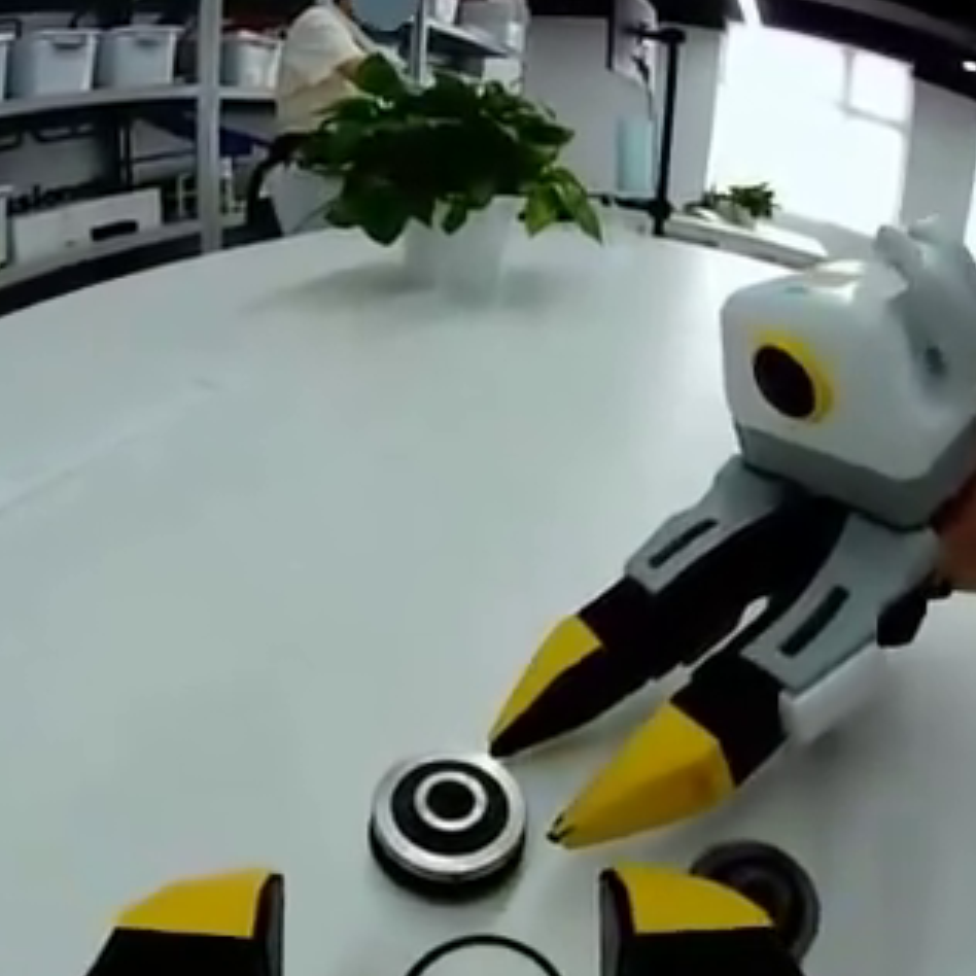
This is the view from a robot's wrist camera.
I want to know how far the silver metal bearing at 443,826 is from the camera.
16.1cm
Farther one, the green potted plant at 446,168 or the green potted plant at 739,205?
The green potted plant at 739,205
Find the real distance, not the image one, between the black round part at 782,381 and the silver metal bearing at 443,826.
15.0cm
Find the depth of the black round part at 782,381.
15.9cm
